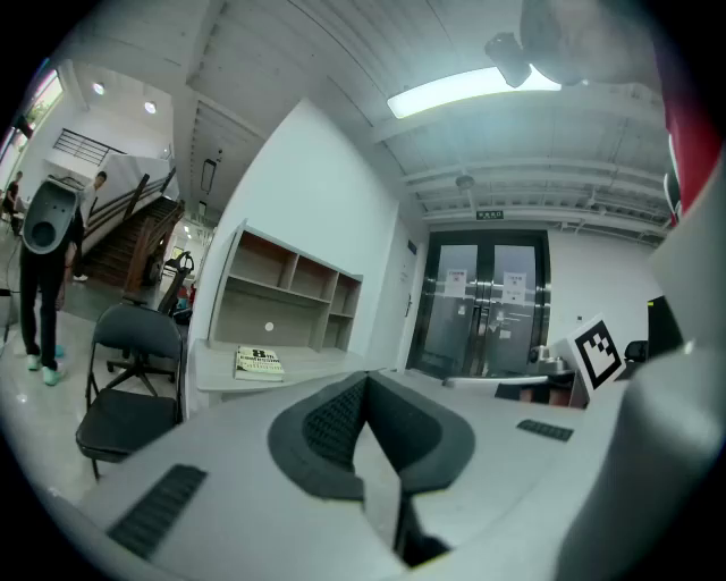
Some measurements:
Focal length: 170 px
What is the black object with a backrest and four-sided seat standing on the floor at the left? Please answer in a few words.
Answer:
A black chair
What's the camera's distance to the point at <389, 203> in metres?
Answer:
It's 1.74 m away.
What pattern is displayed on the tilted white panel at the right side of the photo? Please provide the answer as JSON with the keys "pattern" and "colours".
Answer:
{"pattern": "square fiducial marker with a blocky design", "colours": ["black", "white"]}
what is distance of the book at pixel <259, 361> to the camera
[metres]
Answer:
0.58 m, roughly.
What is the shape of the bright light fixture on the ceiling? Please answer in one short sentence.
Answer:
The light fixture is long and narrow, roughly like a rectangular bar.
